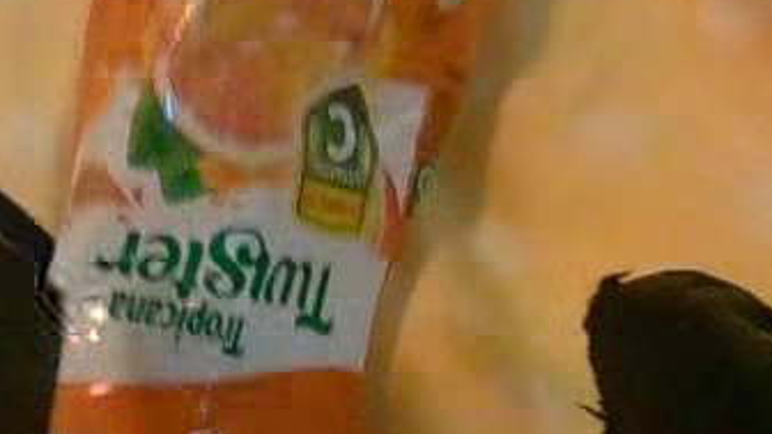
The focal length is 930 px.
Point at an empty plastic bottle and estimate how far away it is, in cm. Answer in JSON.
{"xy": [256, 182], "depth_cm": 13.2}
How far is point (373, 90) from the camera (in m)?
0.138
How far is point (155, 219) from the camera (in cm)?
13.1
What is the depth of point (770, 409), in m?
0.073
